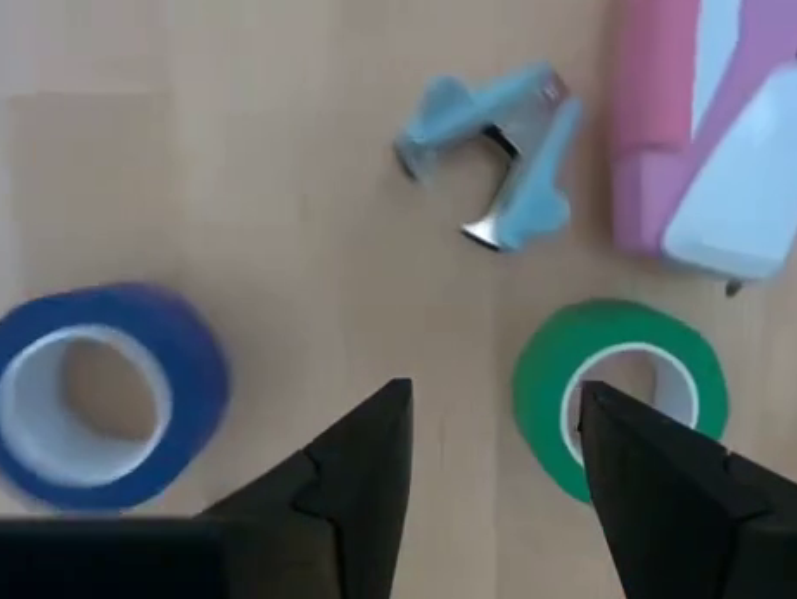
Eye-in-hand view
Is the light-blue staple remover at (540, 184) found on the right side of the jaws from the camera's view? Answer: Yes
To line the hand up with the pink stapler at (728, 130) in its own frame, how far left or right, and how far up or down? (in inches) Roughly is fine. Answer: Right by 2 in, up by 2 in
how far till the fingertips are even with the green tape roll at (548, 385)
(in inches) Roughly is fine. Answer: 2 in
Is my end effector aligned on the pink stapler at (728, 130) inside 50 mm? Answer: No
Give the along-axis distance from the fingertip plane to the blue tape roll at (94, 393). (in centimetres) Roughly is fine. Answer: 6 cm
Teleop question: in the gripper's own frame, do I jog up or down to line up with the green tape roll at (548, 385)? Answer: Down
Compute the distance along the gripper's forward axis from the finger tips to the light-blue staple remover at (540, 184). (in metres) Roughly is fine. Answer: 0.06 m
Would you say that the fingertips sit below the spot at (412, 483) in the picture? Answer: No
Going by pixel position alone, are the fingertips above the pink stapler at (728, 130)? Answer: No
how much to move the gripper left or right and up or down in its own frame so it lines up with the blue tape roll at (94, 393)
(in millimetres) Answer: Left by 120 mm, down by 29 mm
